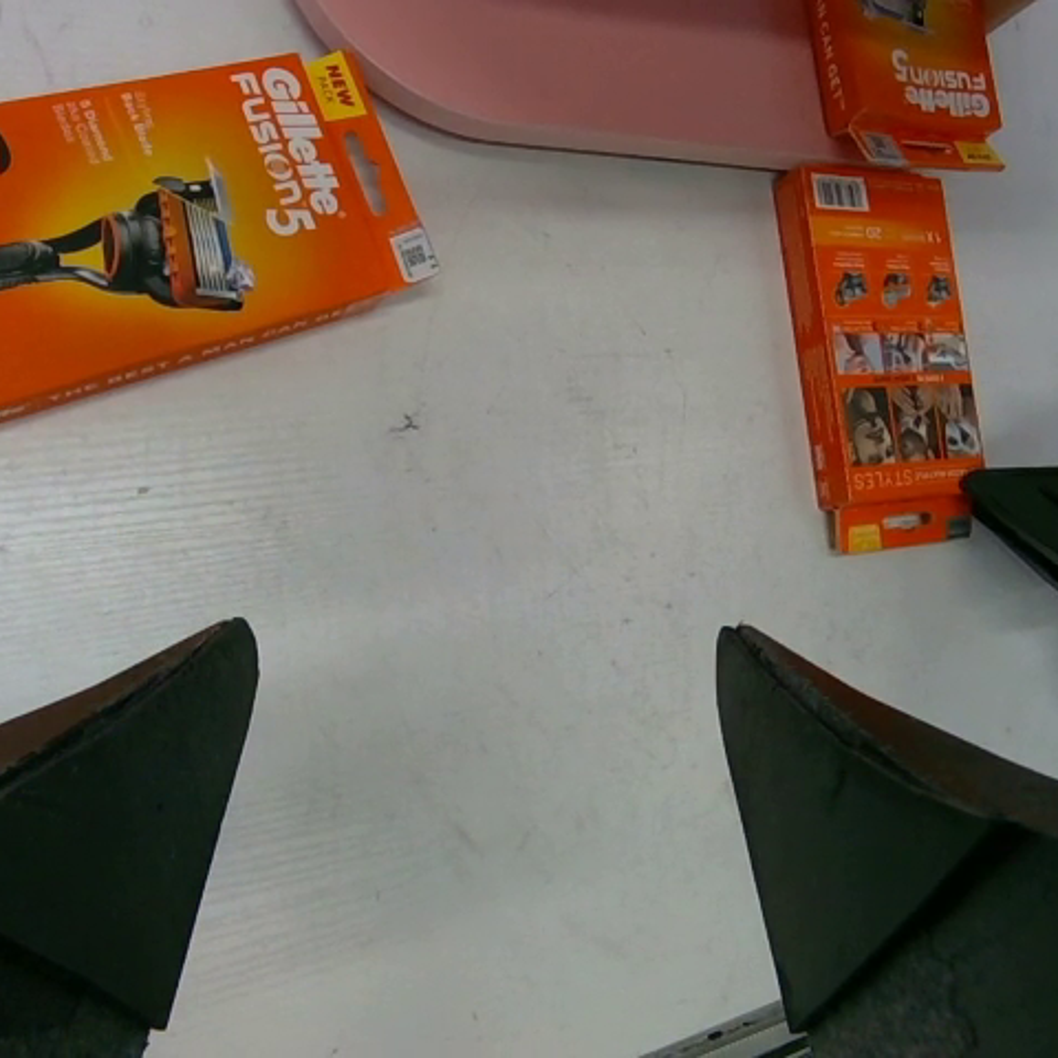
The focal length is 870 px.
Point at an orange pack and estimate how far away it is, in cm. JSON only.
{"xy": [45, 252], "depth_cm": 29.7}
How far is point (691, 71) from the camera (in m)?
0.405
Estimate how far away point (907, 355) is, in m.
0.449
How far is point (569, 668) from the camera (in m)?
0.384
